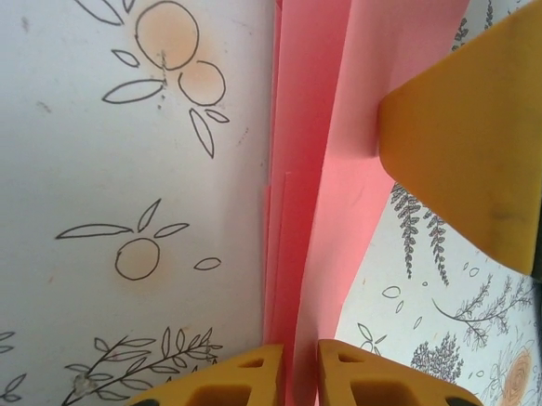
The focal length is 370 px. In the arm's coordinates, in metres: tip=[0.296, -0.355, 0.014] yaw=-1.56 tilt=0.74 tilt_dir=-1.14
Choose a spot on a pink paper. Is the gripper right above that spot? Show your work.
Pink paper: at (395, 37)
Spot straight below the gripper: (301, 359)
Offset right in the picture ≈ 0.031 m
Offset up in the picture ≈ 0.082 m
Picture right, in the arm's axes = (cos(yaw), sin(yaw)) = (cos(-1.56), sin(-1.56)) = (0.011, -1.000)
Picture up, in the arm's axes = (-sin(yaw), cos(yaw)) = (1.000, 0.011)
Move = offset right × picture right + offset up × picture up = 0.031 × (0.011, -1.000) + 0.082 × (1.000, 0.011) = (0.082, -0.030) m
Goal = tip + move = (0.296, -0.355) + (0.082, -0.030) = (0.378, -0.385) m
Distance to move = √(0.082² + (-0.030)²) = 0.087 m
Lined up (within 0.02 m)? 0.087 ≥ 0.02, so no
